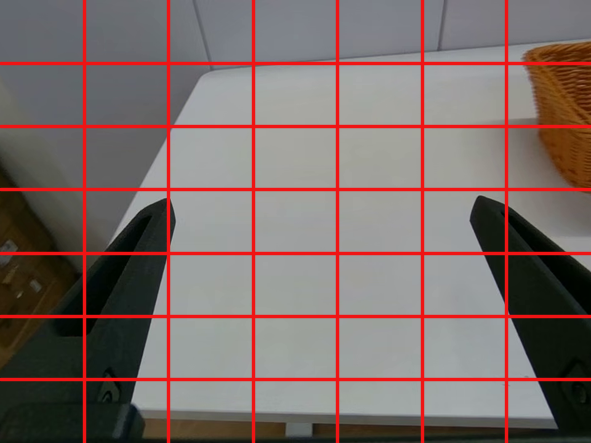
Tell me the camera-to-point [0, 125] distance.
80.4 centimeters
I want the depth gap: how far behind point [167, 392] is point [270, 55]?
38.6 centimeters
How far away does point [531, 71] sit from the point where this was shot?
41.3 centimeters
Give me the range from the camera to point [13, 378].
6.5 centimeters
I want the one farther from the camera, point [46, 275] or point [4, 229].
point [46, 275]
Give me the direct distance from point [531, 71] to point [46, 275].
114.6 centimeters
